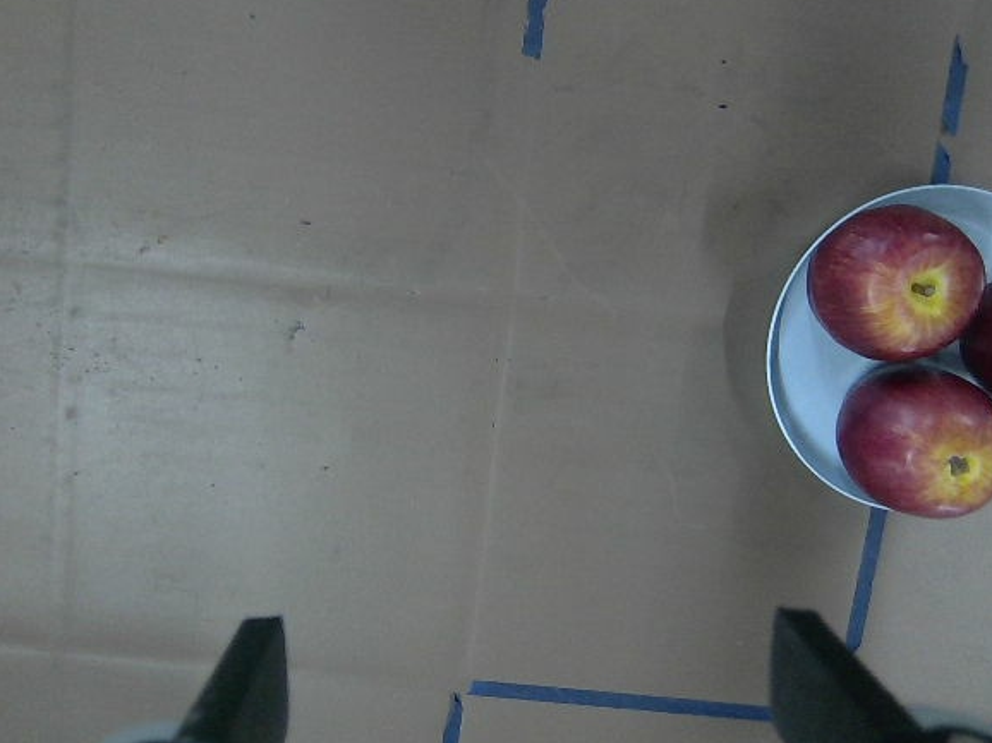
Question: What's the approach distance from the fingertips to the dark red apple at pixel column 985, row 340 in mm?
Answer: 265

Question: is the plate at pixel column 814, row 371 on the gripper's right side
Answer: Yes.

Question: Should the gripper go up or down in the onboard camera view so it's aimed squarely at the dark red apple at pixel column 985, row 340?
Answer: up

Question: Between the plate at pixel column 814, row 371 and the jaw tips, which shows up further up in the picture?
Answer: The plate at pixel column 814, row 371.

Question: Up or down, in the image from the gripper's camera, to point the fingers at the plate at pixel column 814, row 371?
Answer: up

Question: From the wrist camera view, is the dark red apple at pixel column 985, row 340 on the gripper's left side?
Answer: No.

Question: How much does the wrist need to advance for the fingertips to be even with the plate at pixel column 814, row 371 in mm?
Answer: 300

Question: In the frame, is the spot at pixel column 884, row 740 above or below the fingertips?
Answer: Below.

